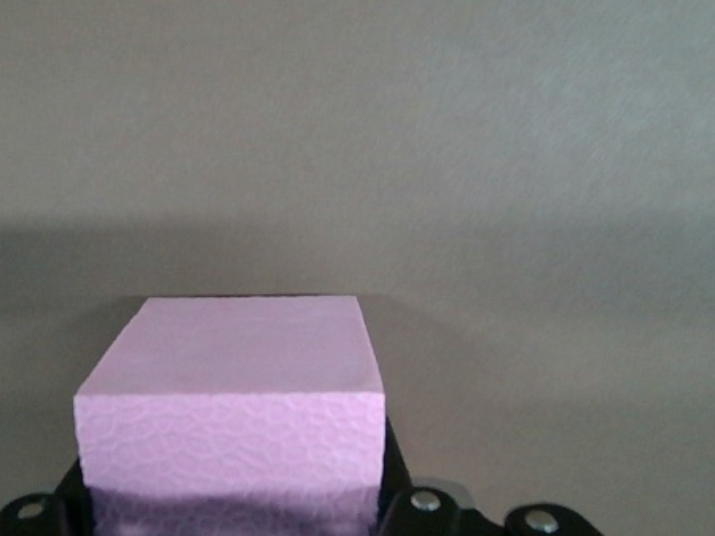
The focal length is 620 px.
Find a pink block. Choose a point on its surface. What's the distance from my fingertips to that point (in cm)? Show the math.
Where the fingertips would meet: pixel (246, 439), depth ≈ 16.4 cm
Pink block: pixel (231, 412), depth ≈ 11.7 cm
Ahead = object depth - fingertip depth = 11.7 - 16.4 = -4.7 cm
Right of the fingertips ≈ 0.0 cm
Down from the fingertips ≈ -2.2 cm
Straight-line distance = √(ahead² + right² + down²) = √((-4.7)² + 0.0² + (-2.2)²) = 5.2 cm
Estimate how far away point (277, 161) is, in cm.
19.1
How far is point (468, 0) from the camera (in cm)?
18.6
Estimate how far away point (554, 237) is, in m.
0.187
